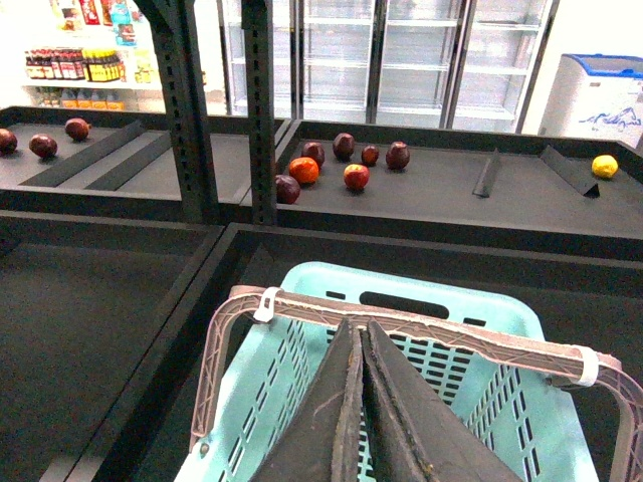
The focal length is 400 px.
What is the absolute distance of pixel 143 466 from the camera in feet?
1.536

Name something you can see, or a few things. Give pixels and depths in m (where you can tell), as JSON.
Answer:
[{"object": "handle", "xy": [472, 340], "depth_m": 0.250}, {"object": "basket", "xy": [299, 392]}]

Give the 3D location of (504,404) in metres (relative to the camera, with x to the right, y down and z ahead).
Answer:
(0.194, 0.167, 0.420)

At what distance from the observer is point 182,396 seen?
553mm

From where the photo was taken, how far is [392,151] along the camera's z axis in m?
1.377

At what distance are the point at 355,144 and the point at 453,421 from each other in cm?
163.2

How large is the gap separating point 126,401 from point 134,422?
27 millimetres

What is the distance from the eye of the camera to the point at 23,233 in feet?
2.940

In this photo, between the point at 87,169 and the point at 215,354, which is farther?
the point at 87,169

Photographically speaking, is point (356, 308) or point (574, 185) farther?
point (574, 185)

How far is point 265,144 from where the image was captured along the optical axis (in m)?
0.747

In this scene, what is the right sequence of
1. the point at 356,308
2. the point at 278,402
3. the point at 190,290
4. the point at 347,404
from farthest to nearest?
the point at 190,290 → the point at 278,402 → the point at 356,308 → the point at 347,404

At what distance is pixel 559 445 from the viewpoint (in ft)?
1.025

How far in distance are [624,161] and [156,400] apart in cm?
164.0

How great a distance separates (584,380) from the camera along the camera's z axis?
23.6 centimetres

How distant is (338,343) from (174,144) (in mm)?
776

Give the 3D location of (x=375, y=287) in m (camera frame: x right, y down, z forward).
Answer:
(0.065, 0.050, 0.485)

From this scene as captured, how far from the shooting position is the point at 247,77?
2.245ft
